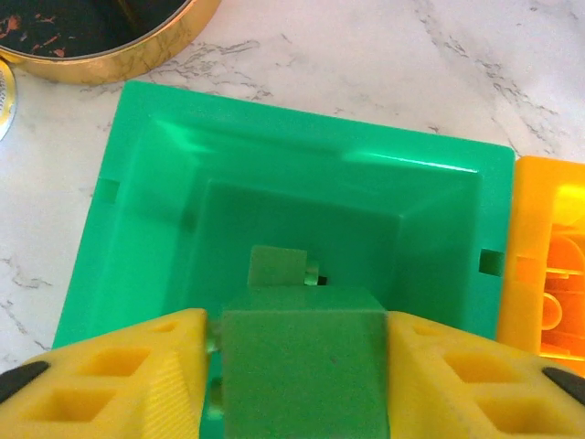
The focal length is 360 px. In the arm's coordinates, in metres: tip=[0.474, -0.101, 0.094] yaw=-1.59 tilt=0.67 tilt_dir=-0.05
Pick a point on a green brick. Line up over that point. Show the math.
Green brick: at (303, 347)
Spot straight below the gripper: (294, 329)
Gap right in the image ≈ 0.002 m
Gap up in the image ≈ -0.002 m
Image right, in the arm's axes = (cos(yaw), sin(yaw)) = (cos(-1.59), sin(-1.59)) = (-0.019, -1.000)
Image up, in the arm's axes = (-sin(yaw), cos(yaw)) = (1.000, -0.019)
Move = gap right * image right + gap up * image up = 0.002 * (-0.019, -1.000) + (-0.002) * (1.000, -0.019) = (-0.002, -0.002) m
New position = tip + move = (0.474, -0.101) + (-0.002, -0.002) = (0.472, -0.103) m
Distance to move = sqrt((-0.002)^2 + (-0.002)^2) = 0.003 m
Lined up already (within 0.02 m)? 0.003 < 0.02, so yes
